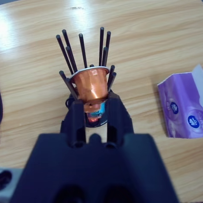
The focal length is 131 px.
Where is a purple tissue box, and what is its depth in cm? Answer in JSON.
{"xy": [193, 104], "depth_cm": 23.4}
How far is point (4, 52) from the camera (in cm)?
33.2
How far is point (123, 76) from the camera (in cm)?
31.9
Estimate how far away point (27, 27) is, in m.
0.35
